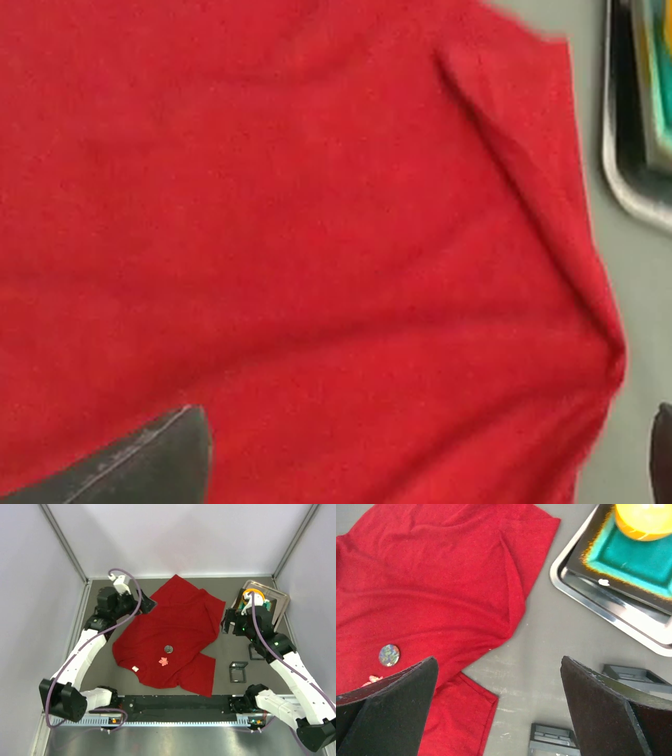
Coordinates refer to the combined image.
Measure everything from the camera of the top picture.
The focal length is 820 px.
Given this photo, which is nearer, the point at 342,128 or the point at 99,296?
the point at 99,296

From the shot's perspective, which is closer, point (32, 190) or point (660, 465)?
point (660, 465)

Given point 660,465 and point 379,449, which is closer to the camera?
point 660,465

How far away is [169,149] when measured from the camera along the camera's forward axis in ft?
1.421

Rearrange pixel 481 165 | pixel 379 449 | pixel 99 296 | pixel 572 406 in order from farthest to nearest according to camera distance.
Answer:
pixel 481 165, pixel 572 406, pixel 379 449, pixel 99 296

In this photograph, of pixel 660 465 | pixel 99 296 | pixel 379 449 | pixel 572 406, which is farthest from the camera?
pixel 572 406

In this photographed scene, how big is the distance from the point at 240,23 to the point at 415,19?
0.400 feet

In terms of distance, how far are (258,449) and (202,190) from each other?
0.136 meters

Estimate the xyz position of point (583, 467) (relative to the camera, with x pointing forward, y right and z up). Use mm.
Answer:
(480, 152, -133)

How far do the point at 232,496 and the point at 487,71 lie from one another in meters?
0.325

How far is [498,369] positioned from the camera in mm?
472

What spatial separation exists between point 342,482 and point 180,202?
16.5 cm

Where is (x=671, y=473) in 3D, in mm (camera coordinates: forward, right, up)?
(127, 56, -37)

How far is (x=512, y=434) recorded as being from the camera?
45.9cm

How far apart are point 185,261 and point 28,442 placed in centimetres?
11.4

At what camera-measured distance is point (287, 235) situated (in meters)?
0.447

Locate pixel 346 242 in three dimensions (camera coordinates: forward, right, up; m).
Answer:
(0.461, 0.007, 0.005)

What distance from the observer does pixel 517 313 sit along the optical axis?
493 millimetres

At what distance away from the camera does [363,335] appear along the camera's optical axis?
0.444m

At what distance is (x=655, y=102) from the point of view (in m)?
0.597

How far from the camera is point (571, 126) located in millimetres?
567

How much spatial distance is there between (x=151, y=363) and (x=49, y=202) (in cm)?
8.9

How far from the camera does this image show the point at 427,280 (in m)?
0.475
